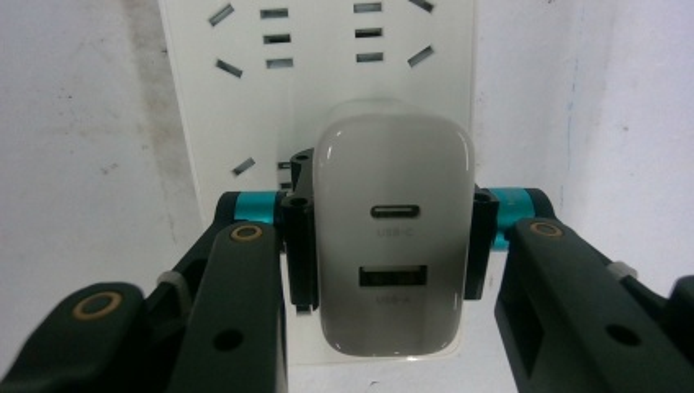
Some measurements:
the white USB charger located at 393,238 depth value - 0.068 m
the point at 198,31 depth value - 0.097 m
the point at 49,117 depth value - 0.132 m
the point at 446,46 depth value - 0.098 m
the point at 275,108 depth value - 0.103 m
